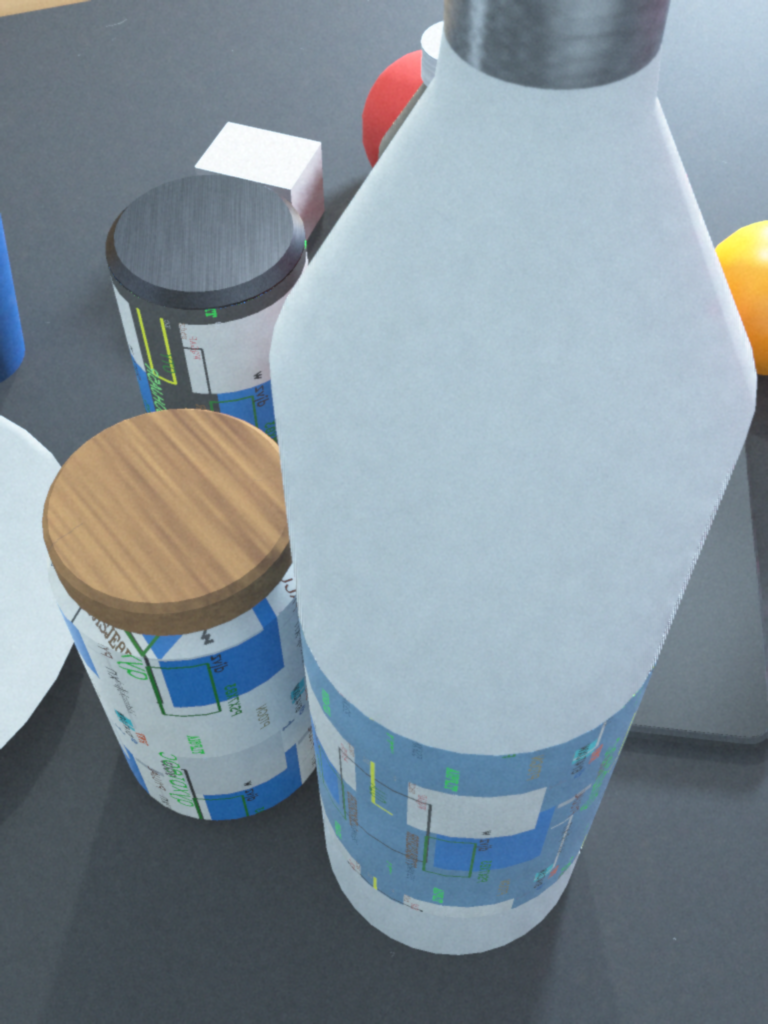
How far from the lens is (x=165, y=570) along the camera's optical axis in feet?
0.939

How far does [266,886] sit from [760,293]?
0.311 meters

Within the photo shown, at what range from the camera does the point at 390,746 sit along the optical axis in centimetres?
24.9

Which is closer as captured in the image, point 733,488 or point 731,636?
point 731,636

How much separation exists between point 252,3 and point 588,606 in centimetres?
63.1

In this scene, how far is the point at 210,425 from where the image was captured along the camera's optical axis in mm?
315

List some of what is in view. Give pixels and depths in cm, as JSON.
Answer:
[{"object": "jar", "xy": [186, 606], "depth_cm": 28.1}]

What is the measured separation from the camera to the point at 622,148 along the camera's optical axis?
153mm

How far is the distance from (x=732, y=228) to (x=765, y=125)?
97mm

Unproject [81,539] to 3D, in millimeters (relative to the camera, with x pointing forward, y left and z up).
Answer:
(292, 79, -7)

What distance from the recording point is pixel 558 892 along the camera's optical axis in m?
0.359

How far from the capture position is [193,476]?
30.5cm

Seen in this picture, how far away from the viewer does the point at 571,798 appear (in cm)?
27.4

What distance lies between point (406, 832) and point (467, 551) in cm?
13.1

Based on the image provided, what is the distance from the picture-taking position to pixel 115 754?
406 mm

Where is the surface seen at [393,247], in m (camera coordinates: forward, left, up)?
(0.167, -0.001, 0.040)

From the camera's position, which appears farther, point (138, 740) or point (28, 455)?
point (28, 455)
